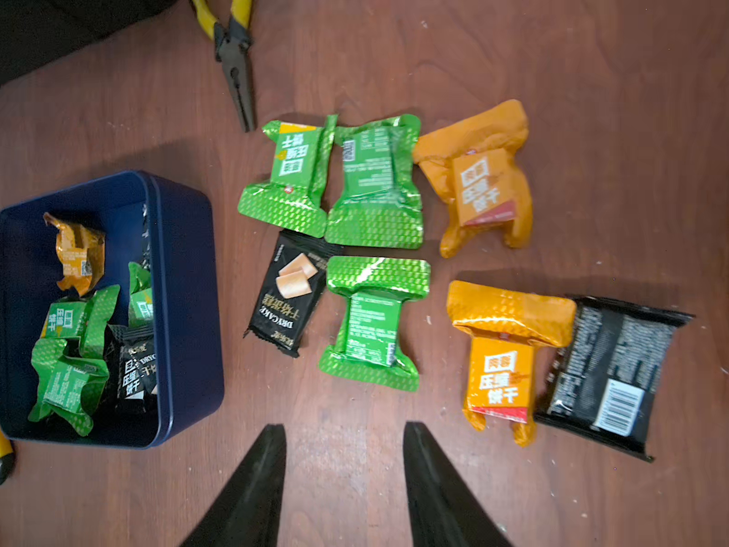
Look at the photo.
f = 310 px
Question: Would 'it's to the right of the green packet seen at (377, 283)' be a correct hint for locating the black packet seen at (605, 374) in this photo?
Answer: Yes

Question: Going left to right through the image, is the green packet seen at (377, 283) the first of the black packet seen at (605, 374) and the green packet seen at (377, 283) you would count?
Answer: Yes

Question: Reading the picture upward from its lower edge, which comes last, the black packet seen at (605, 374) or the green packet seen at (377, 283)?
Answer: The green packet

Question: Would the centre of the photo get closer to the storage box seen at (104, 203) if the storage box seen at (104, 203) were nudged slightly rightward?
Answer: Yes

